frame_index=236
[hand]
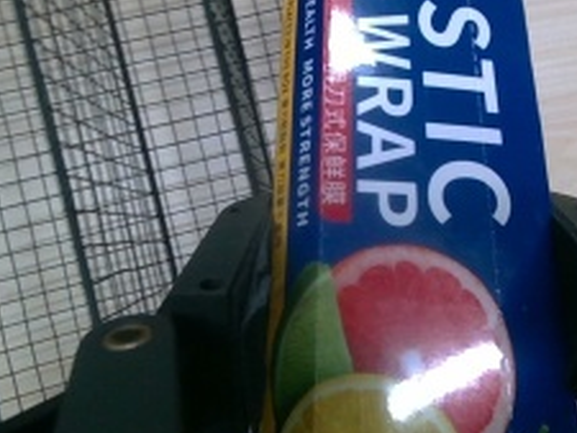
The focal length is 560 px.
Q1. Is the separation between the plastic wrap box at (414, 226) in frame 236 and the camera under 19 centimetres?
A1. yes

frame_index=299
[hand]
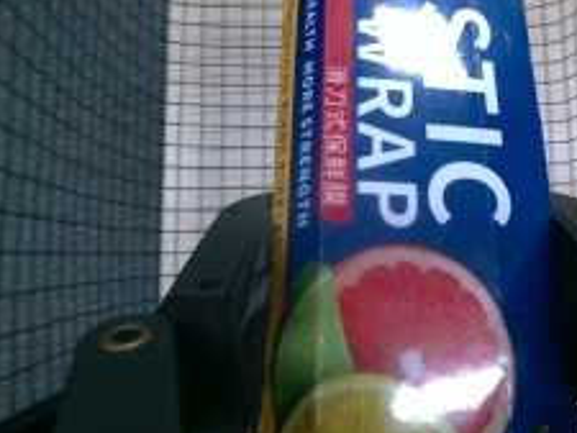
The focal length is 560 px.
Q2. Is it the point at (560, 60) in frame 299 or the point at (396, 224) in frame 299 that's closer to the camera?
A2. the point at (396, 224) in frame 299

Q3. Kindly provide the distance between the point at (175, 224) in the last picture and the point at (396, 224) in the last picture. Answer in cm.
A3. 30.9 centimetres

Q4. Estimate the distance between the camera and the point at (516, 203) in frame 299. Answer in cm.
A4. 8.7 centimetres

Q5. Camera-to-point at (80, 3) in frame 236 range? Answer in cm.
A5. 36.4 centimetres

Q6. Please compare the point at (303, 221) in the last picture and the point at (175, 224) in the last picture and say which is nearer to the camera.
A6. the point at (303, 221) in the last picture

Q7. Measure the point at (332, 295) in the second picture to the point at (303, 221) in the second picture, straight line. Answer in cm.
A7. 1.2 centimetres

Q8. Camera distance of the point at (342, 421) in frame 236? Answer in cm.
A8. 7.3 centimetres

